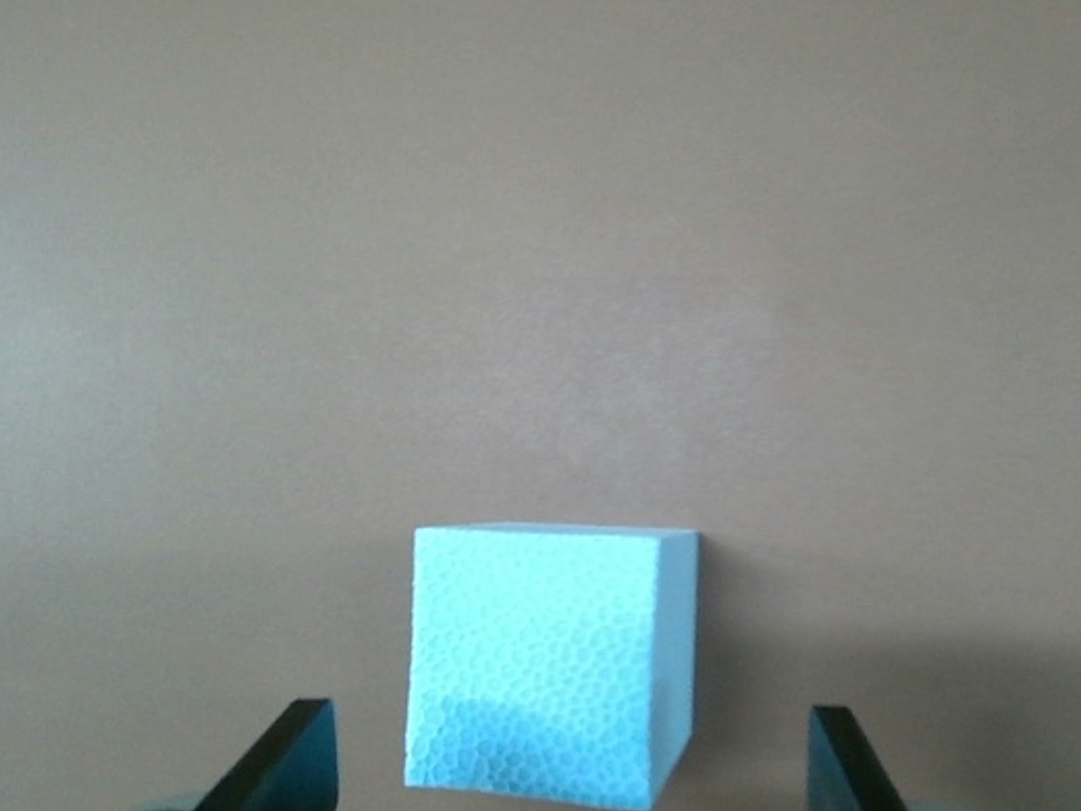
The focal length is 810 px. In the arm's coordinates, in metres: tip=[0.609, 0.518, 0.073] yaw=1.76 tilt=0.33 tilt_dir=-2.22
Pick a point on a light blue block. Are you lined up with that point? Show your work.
Light blue block: pixel (551, 629)
Where the gripper would land: (598, 707)
Gap right in the picture ≈ -0.011 m
Gap up in the picture ≈ 0.017 m
Picture right, in the arm's axes = (cos(yaw), sin(yaw)) = (cos(1.76), sin(1.76)) = (-0.188, 0.982)
Picture up, in the arm's axes = (-sin(yaw), cos(yaw)) = (-0.982, -0.188)
Move = gap right × picture right + gap up × picture up = -0.011 × (-0.188, 0.982) + 0.017 × (-0.982, -0.188) = (-0.015, -0.014) m
Target = tip + move = (0.609, 0.518) + (-0.015, -0.014) = (0.594, 0.504) m
Distance to move = √((-0.015)² + (-0.014)²) = 0.021 m
Lined up (within 0.02 m)? 0.021 ≥ 0.02, so no
